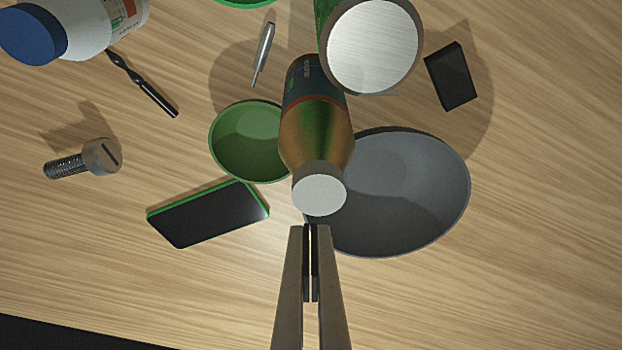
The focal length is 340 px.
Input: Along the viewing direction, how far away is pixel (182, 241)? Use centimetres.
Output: Roughly 43.2 cm from the viewpoint.
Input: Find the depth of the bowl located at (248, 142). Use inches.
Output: 13.7 in, roughly.
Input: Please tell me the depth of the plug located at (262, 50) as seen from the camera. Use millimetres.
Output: The depth is 288 mm.
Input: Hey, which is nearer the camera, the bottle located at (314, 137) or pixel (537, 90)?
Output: Going with the bottle located at (314, 137).
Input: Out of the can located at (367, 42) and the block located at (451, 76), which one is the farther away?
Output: The block is farther.
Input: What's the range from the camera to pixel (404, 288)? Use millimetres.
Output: About 513 mm from the camera.
